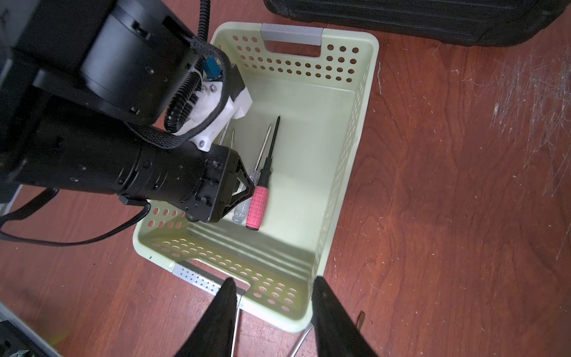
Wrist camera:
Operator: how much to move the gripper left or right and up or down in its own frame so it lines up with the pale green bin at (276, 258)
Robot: 0.4 centimetres left, 12.1 centimetres down
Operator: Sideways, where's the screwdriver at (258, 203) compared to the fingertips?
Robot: 2.8 centimetres left
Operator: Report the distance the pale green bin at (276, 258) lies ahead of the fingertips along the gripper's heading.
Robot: Around 13.0 centimetres
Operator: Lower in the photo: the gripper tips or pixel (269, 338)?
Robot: Pixel (269, 338)
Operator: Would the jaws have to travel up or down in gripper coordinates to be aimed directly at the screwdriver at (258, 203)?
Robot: Down
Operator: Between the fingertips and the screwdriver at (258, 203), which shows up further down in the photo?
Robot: The fingertips
